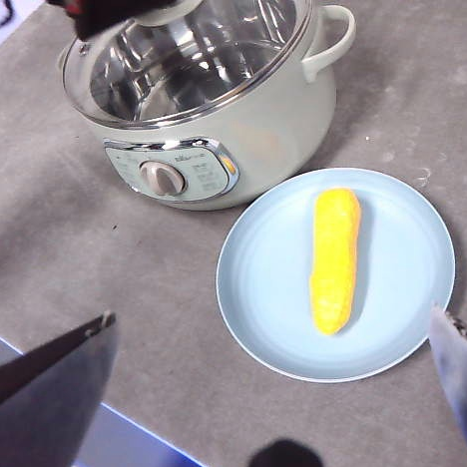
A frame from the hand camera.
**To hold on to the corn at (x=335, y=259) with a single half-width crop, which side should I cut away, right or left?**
left

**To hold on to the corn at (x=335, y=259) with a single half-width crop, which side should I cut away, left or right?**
left

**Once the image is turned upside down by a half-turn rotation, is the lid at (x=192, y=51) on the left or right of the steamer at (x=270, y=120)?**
right

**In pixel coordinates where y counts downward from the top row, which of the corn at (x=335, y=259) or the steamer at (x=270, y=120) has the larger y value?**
the corn

